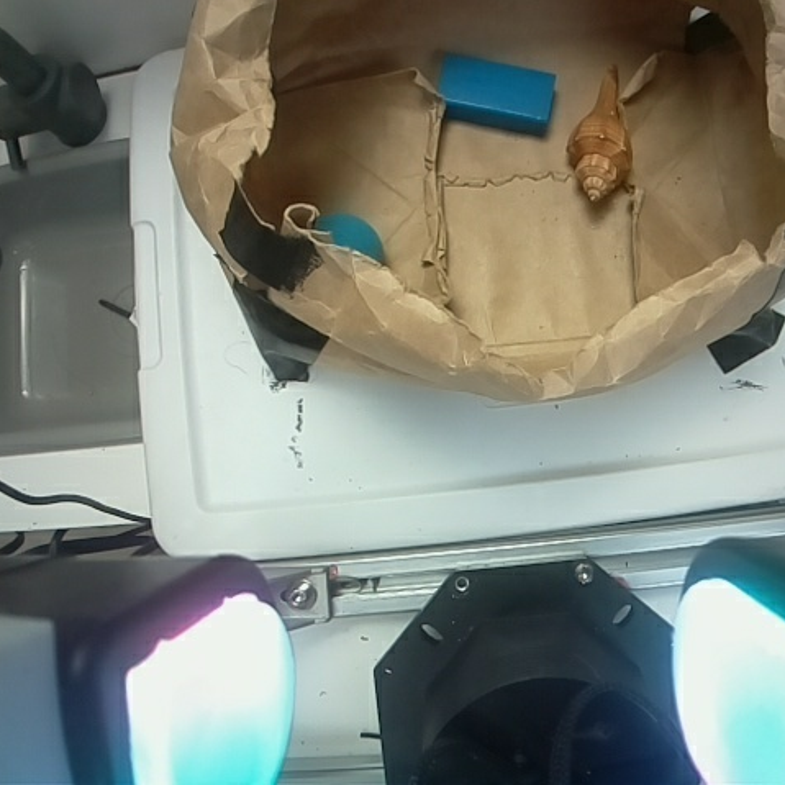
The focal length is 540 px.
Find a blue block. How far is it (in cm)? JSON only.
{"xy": [497, 92], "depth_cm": 28.9}
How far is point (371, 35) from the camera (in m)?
0.289
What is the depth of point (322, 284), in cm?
17.0
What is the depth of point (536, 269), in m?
0.298
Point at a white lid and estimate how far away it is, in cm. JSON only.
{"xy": [503, 440], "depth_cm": 29.1}
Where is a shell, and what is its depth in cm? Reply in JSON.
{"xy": [600, 143], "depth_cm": 27.4}
